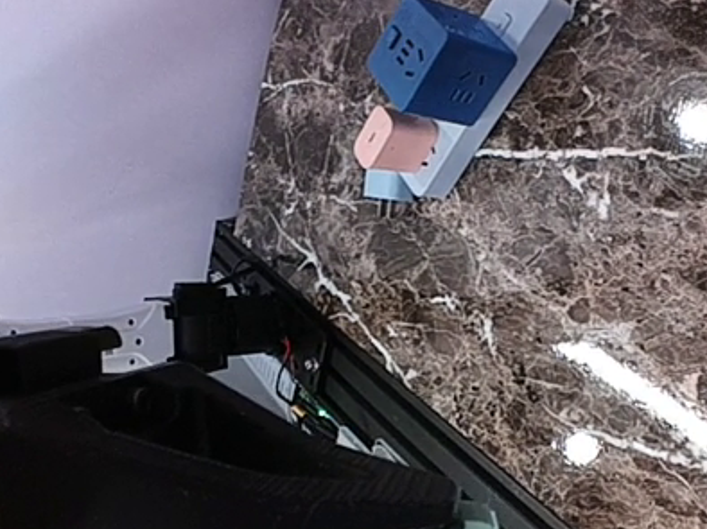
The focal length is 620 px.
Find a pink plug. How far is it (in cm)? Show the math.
Location: (397, 140)
Edges: (359, 133), (432, 153)
Apparent size = √((432 - 359)² + (153 - 133)²) = 76 px
Actual size ≈ 5.2 cm
Distance from the camera = focal length × actual size / apparent size = 620 × 5.2 / 76 = 42.4 cm
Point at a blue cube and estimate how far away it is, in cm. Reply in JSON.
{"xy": [440, 63], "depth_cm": 32.4}
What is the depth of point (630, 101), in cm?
32.2
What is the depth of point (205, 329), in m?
0.548
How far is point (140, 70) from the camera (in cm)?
60.7
